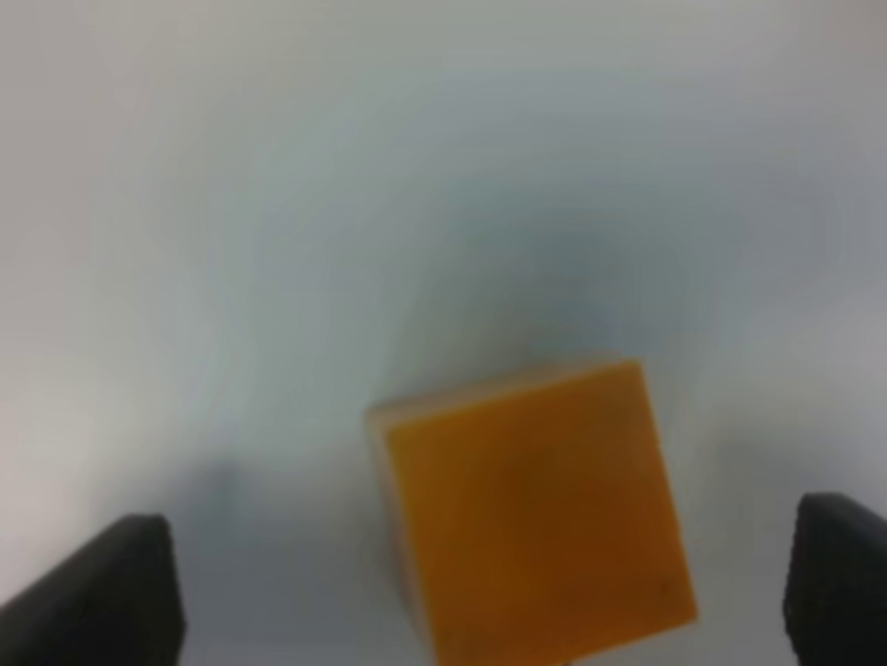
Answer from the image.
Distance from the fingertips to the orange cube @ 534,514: 1.2 cm.
